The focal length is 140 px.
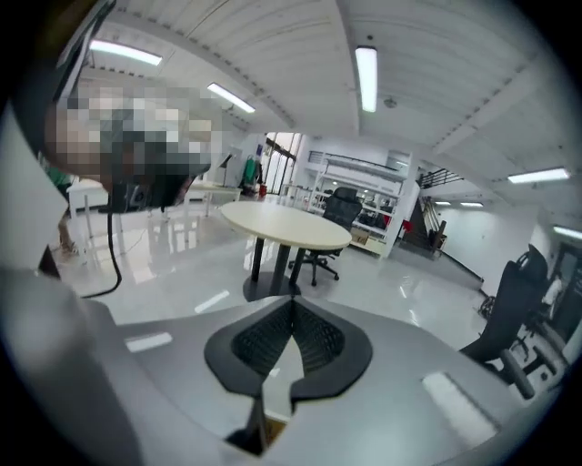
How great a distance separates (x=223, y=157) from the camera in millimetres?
3537

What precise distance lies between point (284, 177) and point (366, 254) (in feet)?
17.310

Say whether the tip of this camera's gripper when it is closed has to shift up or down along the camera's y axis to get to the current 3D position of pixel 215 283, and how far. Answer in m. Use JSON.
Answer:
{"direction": "down", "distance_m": 0.460}

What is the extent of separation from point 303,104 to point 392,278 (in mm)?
3977

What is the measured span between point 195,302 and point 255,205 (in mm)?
979

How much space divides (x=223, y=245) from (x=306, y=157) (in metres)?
6.184

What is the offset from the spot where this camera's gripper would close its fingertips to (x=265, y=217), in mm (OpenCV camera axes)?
(-196, -136, 817)

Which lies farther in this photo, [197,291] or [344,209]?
[344,209]

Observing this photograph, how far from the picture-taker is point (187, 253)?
1.392m

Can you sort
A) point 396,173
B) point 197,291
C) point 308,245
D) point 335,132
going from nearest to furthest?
1. point 308,245
2. point 197,291
3. point 396,173
4. point 335,132

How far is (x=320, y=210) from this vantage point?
10.421 feet

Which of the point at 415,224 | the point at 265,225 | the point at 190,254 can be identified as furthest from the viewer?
the point at 415,224

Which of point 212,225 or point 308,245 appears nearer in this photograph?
point 308,245

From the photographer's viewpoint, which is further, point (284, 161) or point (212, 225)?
point (284, 161)

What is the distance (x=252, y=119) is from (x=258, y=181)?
2.444 meters

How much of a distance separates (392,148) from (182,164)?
12.878ft

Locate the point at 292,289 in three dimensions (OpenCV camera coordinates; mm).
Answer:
(-24, 626, 1341)

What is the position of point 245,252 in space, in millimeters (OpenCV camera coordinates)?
(-673, 324, 1816)

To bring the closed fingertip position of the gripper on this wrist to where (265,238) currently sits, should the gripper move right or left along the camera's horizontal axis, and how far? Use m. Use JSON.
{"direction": "left", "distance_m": 0.131}

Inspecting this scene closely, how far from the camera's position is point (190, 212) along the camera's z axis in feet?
8.830

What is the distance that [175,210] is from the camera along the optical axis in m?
2.524

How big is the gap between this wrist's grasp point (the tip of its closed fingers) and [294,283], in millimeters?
1400

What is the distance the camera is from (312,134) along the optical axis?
11.091 feet

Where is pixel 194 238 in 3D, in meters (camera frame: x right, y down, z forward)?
(-1.487, 0.131, 1.758)

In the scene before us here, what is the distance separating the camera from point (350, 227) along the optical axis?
164.7cm

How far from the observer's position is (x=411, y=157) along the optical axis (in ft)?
7.770

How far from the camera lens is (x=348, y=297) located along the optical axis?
4.626ft
